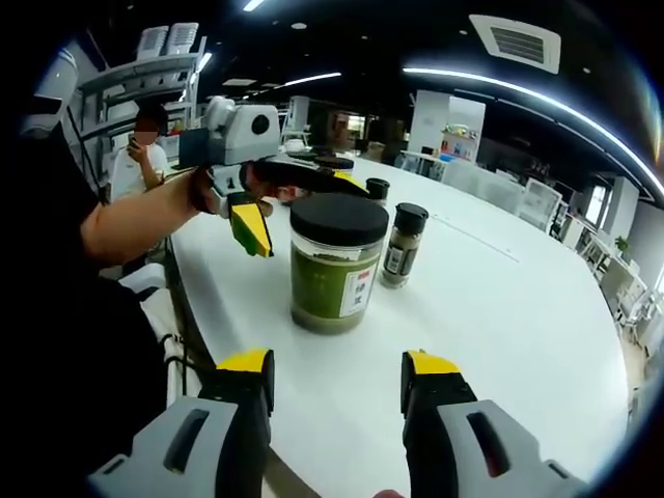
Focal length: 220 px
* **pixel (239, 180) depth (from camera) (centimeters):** 18.1
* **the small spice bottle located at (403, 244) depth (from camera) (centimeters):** 24.8
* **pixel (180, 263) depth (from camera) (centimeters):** 27.7
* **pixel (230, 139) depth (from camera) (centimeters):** 18.0
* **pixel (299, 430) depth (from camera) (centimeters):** 12.6
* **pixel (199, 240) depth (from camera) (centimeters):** 33.5
